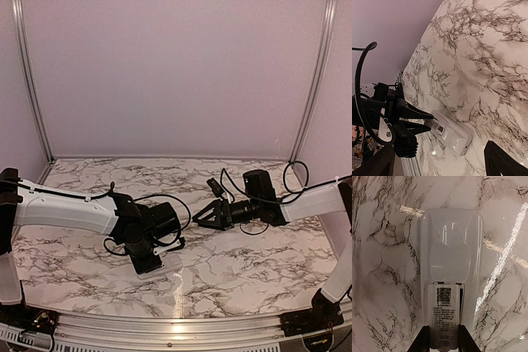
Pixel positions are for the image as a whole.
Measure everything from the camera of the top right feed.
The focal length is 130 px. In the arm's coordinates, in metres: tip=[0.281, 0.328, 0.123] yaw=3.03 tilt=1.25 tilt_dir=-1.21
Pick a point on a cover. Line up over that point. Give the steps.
Cover: at (437, 126)
Going straight down, the gripper lands at: (502, 146)
Gap right in the picture ≈ -0.126 m
Gap up in the picture ≈ 0.055 m
Picture right, in the arm's axes = (cos(yaw), sin(yaw)) = (cos(3.03), sin(3.03)) = (-0.994, 0.111)
Picture up, in the arm's axes = (-sin(yaw), cos(yaw)) = (-0.111, -0.994)
Move = gap right · picture right + gap up · picture up = -0.126 · (-0.994, 0.111) + 0.055 · (-0.111, -0.994) = (0.119, -0.069) m
Target = tip + move = (0.281, 0.328) + (0.119, -0.069) = (0.400, 0.259) m
Distance to move = √(0.119² + (-0.069)²) = 0.138 m
Lined up before the move (within 0.02 m)? 0.138 ≥ 0.02, so no
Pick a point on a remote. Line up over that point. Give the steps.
Remote: at (456, 136)
Going straight down, the gripper lands at: (502, 146)
Gap right in the picture ≈ -0.076 m
Gap up in the picture ≈ 0.029 m
Picture right, in the arm's axes = (cos(yaw), sin(yaw)) = (cos(3.03), sin(3.03)) = (-0.994, 0.111)
Picture up, in the arm's axes = (-sin(yaw), cos(yaw)) = (-0.111, -0.994)
Move = gap right · picture right + gap up · picture up = -0.076 · (-0.994, 0.111) + 0.029 · (-0.111, -0.994) = (0.072, -0.037) m
Target = tip + move = (0.281, 0.328) + (0.072, -0.037) = (0.353, 0.291) m
Distance to move = √(0.072² + (-0.037)²) = 0.081 m
Lined up before the move (within 0.02 m)? 0.081 ≥ 0.02, so no
